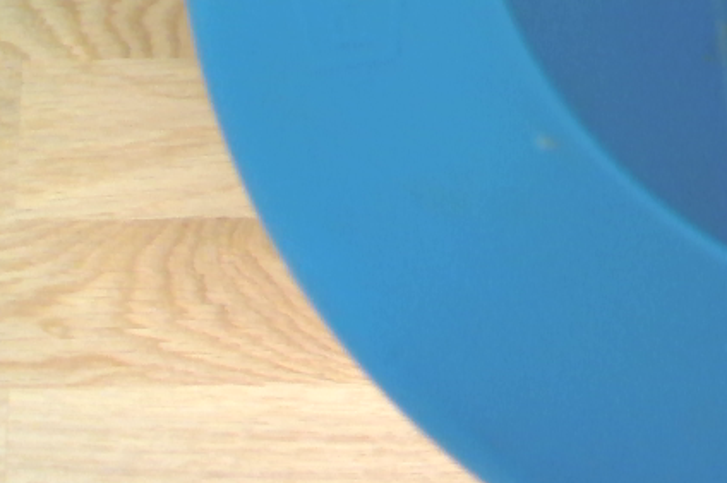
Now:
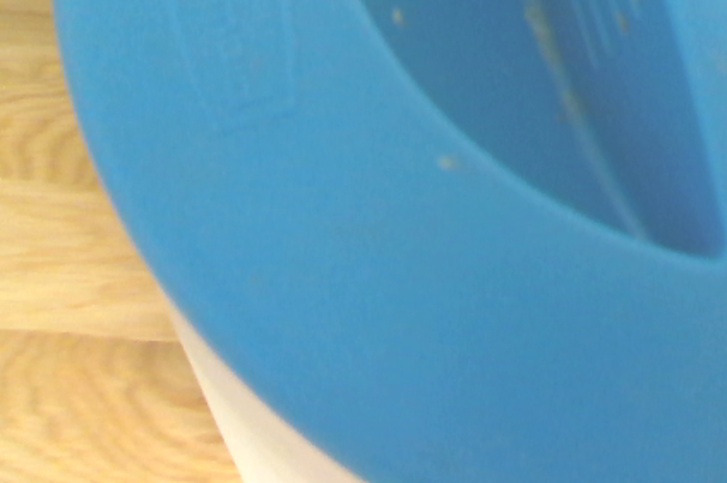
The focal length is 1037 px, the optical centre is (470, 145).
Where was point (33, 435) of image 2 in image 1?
[206, 325]
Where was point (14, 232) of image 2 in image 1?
[147, 115]
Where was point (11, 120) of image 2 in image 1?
out of view
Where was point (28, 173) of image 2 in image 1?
[149, 50]
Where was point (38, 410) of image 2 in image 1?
[207, 298]
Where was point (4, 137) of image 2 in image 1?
[117, 13]
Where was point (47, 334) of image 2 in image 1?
[201, 220]
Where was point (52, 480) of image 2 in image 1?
[233, 367]
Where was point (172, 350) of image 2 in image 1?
hidden
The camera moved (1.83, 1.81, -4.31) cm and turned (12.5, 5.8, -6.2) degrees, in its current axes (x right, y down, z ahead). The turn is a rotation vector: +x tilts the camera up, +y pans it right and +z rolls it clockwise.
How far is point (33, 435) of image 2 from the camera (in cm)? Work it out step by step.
Match in image 1: (206, 325)
Lens distortion: small
Without the rotation = (206, 325) rotated by (-12.5, -5.8, 6.2) degrees = (37, 542)
Parallax in y = 542 − 435 = 107 px
Pixels from centre = 542 − 145 = 397 px
Depth = (focal length × move down − pixels from centre × move ahead) ÷ parallax = (1037 × 1.81 − 397 × (-4.31)) ÷ 107 = (1876.97 − (-1711.07)) ÷ 107 = 3588.04 ÷ 107 = 33.5 cm
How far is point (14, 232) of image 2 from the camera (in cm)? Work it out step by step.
Match in image 1: (147, 115)
Lens distortion: small
Without the rotation = (147, 115) rotated by (-12.5, -5.8, 6.2) degrees = (15, 304)
Parallax in y = 304 − 232 = 72 px
Pixels from centre = 304 − 145 = 159 px
Depth = (focal length × move down − pixels from centre × move ahead) ÷ parallax = (1037 × 1.81 − 159 × (-4.31)) ÷ 72 = (1876.97 − (-685.29)) ÷ 72 = 2562.26 ÷ 72 = 35.6 cm
